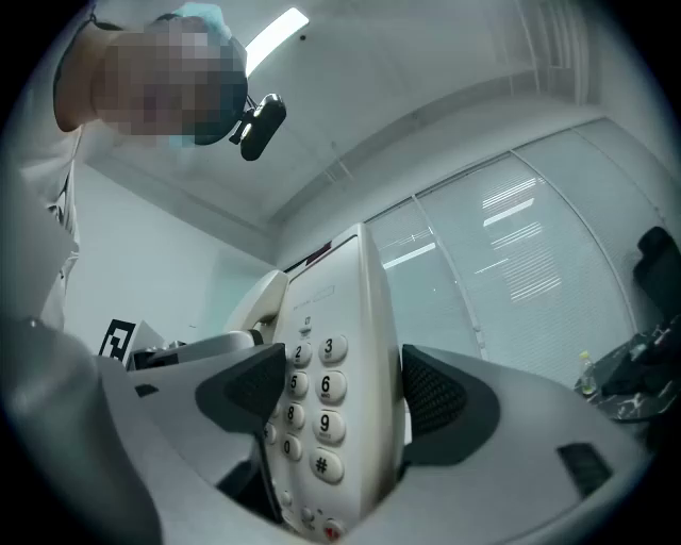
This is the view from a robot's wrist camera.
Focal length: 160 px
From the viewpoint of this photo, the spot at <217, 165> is 1.73m away.
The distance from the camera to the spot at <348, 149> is 1.80m.
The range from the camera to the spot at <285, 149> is 1.75m.
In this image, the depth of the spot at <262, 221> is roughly 2.59m.
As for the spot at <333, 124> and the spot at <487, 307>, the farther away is the spot at <333, 124>.
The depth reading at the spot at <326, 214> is 2.09m.
